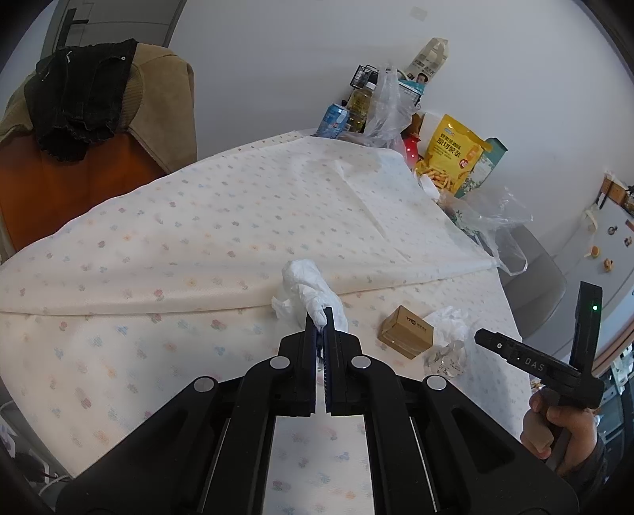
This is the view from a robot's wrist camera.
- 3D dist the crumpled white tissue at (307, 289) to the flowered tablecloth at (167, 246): 0.14 m
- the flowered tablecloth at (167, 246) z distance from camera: 0.19 m
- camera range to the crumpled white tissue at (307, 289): 0.14 m
